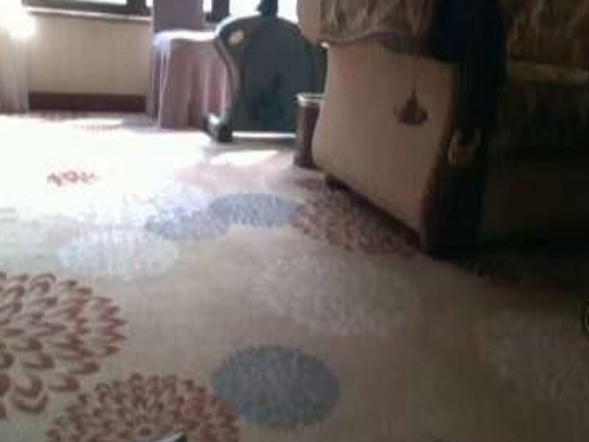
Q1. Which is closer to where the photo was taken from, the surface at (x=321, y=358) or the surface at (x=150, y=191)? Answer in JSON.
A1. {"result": "surface at (x=321, y=358)"}

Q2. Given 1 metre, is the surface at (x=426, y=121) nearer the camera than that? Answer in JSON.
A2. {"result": false}

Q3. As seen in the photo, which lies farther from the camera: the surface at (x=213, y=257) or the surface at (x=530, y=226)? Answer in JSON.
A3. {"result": "surface at (x=530, y=226)"}

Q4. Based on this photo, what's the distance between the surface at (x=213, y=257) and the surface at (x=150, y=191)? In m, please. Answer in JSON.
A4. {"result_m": 0.65}

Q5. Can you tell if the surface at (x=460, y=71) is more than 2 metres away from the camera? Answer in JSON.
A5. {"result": false}

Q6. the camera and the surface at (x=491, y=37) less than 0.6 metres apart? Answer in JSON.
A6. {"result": false}

